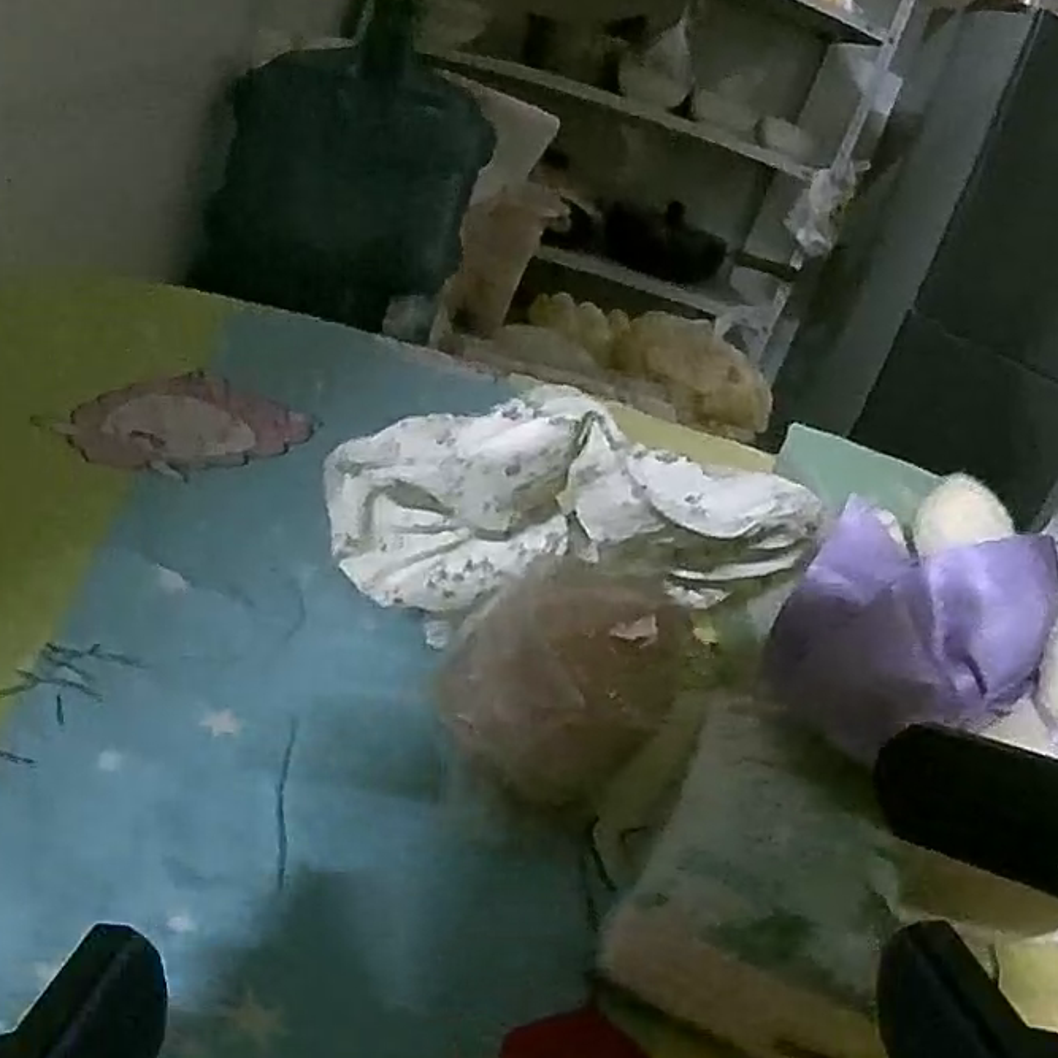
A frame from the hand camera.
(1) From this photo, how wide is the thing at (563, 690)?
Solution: Somewhere near 5.2 centimeters.
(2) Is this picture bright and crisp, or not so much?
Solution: Not really; it's dim and somewhat blurry.
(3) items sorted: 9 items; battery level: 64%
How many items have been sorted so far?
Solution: 9 items
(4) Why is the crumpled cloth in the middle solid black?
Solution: It isn't; it's white with small dark specks.
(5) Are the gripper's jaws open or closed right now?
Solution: They look open.
